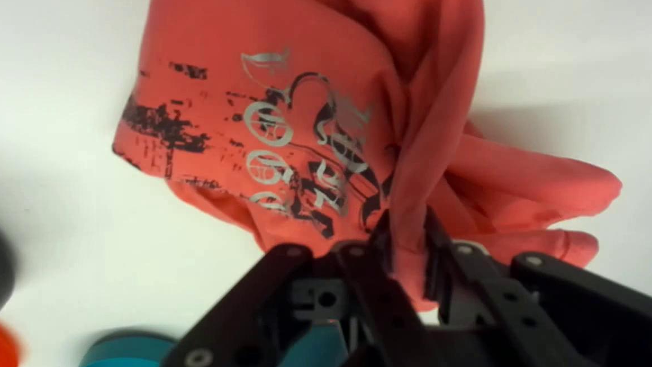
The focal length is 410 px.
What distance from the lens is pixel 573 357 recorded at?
3.02 inches

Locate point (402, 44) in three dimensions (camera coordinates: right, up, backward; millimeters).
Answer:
(34, 63, -187)

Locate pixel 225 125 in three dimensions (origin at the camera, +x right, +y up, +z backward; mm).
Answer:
(-48, 28, -194)

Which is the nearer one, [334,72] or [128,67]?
[334,72]

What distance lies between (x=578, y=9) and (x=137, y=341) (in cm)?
39.7

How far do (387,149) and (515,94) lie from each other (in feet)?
0.404

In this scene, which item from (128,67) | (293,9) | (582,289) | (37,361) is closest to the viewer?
(582,289)

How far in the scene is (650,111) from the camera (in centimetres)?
26.6

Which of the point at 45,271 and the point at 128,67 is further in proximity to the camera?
the point at 45,271

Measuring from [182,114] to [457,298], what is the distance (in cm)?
14.3

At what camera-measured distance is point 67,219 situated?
28.7 cm

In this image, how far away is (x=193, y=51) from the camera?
18.3 cm

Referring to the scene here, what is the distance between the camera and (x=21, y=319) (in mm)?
339

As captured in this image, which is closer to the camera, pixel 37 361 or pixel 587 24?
pixel 587 24

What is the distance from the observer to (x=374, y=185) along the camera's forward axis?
0.181 metres

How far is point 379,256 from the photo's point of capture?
124 mm

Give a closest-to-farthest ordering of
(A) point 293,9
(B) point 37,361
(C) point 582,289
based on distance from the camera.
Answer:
(C) point 582,289 → (A) point 293,9 → (B) point 37,361

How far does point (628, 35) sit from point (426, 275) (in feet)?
0.668

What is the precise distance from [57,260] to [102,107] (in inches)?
5.45

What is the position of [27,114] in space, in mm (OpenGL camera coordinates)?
(-177, 41, -244)

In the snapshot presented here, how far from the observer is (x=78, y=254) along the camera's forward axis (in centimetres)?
30.5

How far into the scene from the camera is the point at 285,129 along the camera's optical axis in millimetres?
194

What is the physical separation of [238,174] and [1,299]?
0.210 meters
